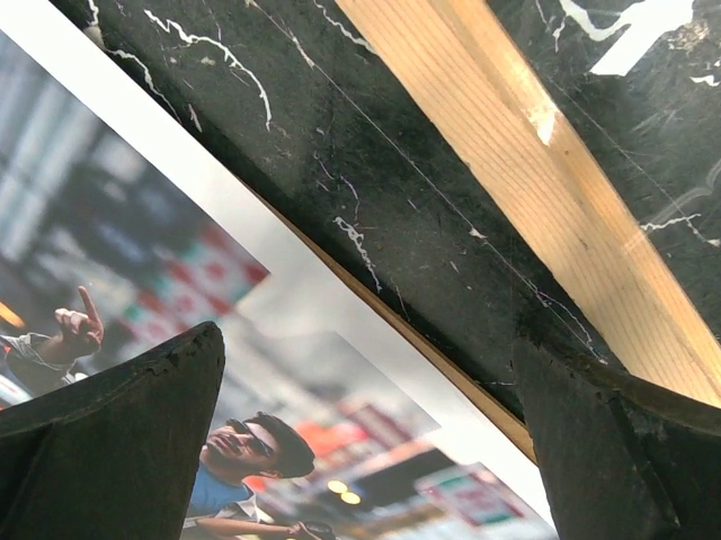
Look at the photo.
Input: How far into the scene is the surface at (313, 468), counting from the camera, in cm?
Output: 20.6 cm
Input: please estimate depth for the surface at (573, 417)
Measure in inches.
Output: 4.1 in
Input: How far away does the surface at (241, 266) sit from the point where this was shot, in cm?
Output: 15.3 cm
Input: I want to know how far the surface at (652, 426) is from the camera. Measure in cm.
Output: 7.5 cm
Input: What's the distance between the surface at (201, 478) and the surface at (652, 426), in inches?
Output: 8.4 in
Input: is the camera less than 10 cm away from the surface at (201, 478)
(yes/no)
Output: No
